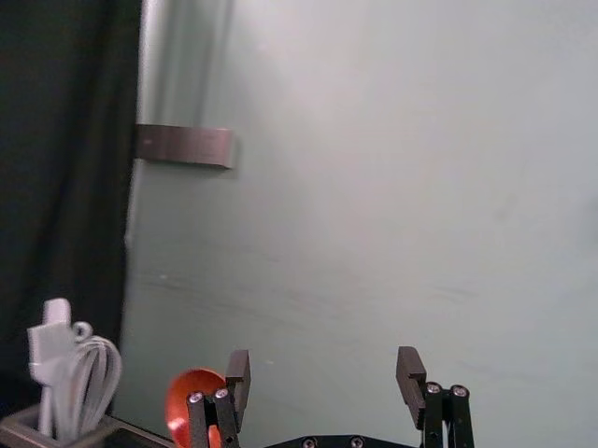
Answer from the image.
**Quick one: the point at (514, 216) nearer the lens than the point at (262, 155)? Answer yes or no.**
Yes

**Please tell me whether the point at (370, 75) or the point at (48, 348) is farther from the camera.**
The point at (370, 75)

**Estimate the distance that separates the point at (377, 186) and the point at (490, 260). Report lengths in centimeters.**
About 26.4 cm

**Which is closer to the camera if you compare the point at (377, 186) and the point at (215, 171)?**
The point at (377, 186)

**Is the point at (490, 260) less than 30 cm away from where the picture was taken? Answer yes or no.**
No

